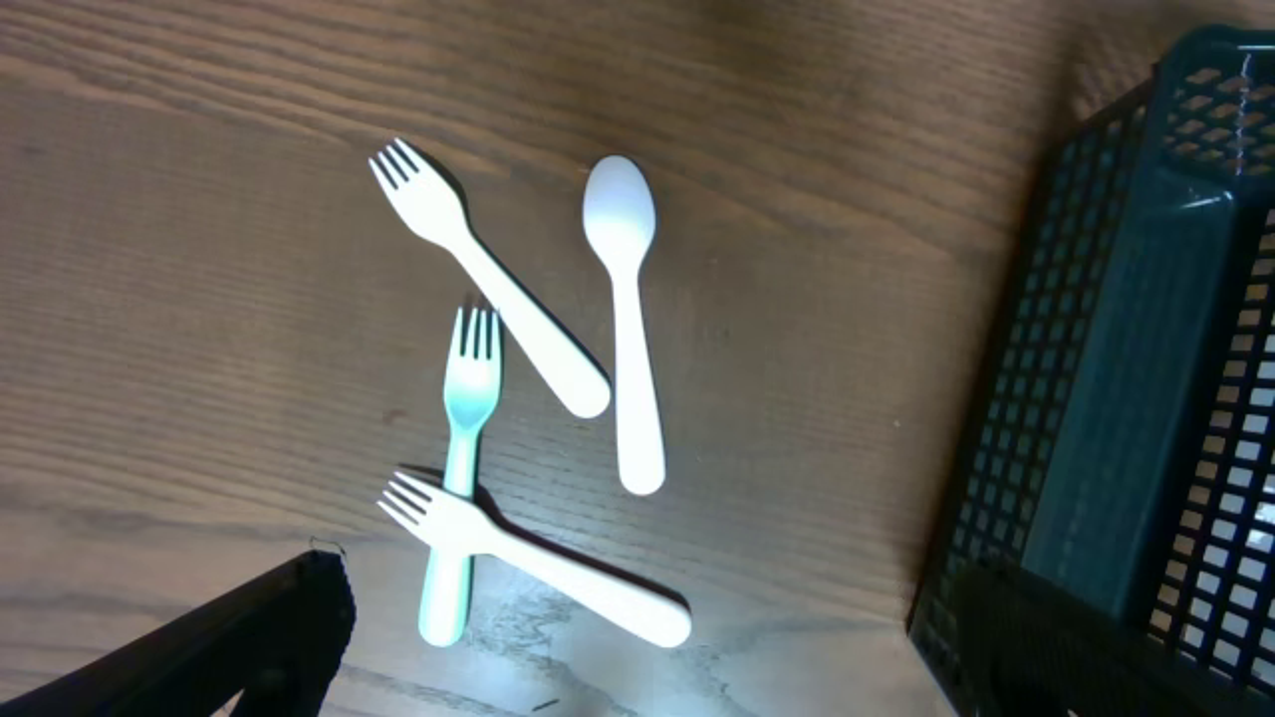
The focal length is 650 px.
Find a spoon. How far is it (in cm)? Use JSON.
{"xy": [618, 192], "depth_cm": 30.4}
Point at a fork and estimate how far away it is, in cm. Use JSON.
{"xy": [427, 206], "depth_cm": 30.0}
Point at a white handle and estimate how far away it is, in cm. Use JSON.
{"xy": [572, 377], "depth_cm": 30.7}
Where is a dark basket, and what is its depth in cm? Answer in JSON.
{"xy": [1112, 486], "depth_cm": 31.9}
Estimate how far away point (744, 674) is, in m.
0.32
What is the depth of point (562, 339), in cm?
30.7
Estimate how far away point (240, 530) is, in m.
0.31
